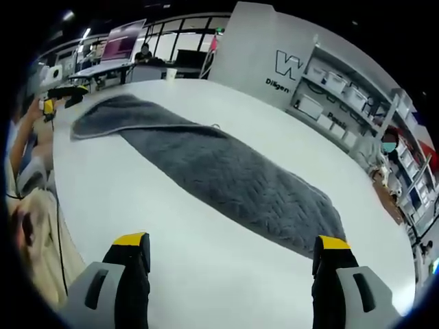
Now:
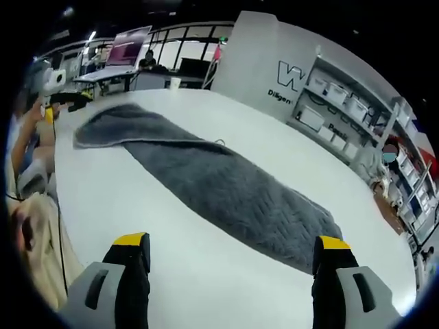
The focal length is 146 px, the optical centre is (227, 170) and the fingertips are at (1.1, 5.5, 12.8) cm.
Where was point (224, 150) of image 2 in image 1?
[219, 133]
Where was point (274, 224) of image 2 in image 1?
[269, 203]
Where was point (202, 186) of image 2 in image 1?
[195, 167]
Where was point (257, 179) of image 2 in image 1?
[251, 160]
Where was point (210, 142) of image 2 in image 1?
[205, 126]
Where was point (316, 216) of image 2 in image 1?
[313, 198]
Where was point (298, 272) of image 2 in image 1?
[294, 254]
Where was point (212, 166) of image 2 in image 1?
[206, 148]
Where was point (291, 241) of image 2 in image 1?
[287, 221]
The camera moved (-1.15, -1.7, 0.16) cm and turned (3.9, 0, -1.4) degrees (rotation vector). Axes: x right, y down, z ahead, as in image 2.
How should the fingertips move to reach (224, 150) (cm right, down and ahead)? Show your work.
In image 1: (219, 133)
Lens distortion: small
Without the rotation = (219, 133) rotated by (-3.9, 0, 1.4) degrees = (220, 143)
Parallax in y = 143 - 150 = -7 px, too small to triangulate
Depth by eye ≈ 32.6 cm
Right of the camera ≈ -0.6 cm
Down from the camera ≈ -4.7 cm
From the fingertips = (right, down, depth) - fingertips = (-0.6, -4.7, 32.6) - (1.1, 5.5, 12.8) = (-1.7, -10.2, 19.8) cm
Would the fingertips close on that exact spot? no
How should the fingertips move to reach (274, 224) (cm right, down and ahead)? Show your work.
In image 1: (269, 203)
Lens distortion: small
Without the rotation = (269, 203) rotated by (-3.9, 0, 1.4) degrees = (269, 215)
Parallax in y = 215 - 224 = -9 px, too small to triangulate
Depth by eye ≈ 21.6 cm
Right of the camera ≈ 7.7 cm
Down from the camera ≈ 8.7 cm
From the fingertips = (right, down, depth) - fingertips = (7.7, 8.7, 21.6) - (1.1, 5.5, 12.8) = (6.6, 3.2, 8.8) cm
Would the fingertips close on that exact spot? no
